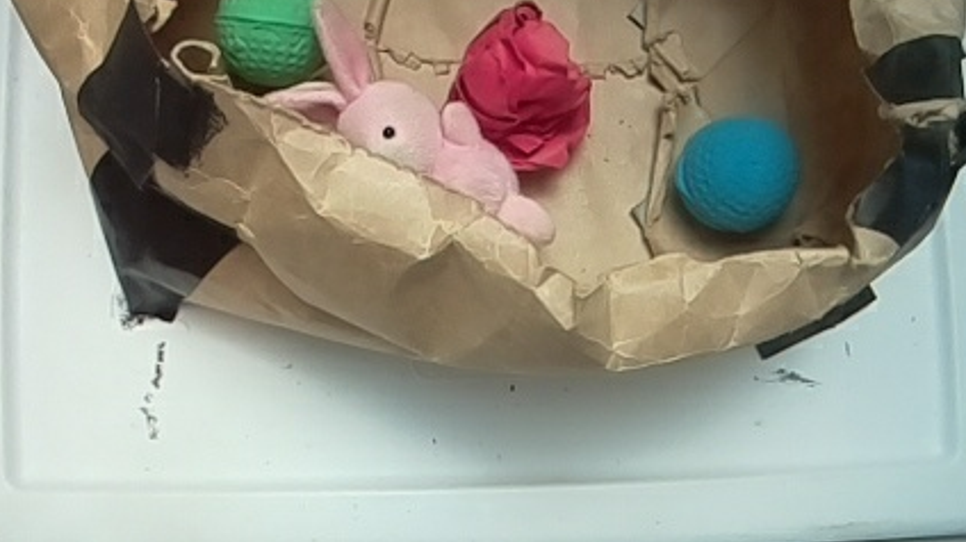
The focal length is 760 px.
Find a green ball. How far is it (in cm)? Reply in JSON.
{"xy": [272, 26], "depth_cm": 26.0}
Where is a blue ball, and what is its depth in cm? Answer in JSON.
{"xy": [741, 176], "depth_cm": 25.5}
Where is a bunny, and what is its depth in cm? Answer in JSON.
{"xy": [415, 126], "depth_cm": 24.9}
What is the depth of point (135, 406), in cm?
29.2
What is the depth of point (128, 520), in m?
0.287
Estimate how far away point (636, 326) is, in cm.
18.8
